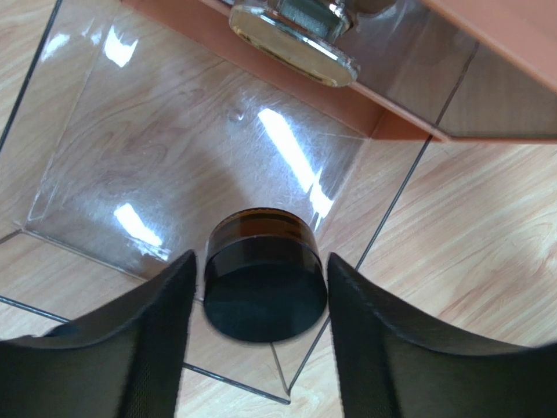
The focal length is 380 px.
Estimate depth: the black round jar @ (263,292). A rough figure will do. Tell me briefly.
The black round jar @ (263,292) appears at a camera distance of 13 centimetres.
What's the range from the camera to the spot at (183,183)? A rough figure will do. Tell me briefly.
The range from the camera to the spot at (183,183) is 22 centimetres.
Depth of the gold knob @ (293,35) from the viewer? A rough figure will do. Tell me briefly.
Along the camera's viewing axis, the gold knob @ (293,35) is 10 centimetres out.
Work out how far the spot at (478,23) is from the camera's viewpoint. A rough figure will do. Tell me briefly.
In camera coordinates, the spot at (478,23) has a depth of 8 centimetres.
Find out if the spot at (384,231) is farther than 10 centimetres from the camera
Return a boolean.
True
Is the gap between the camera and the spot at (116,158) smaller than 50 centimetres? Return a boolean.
True
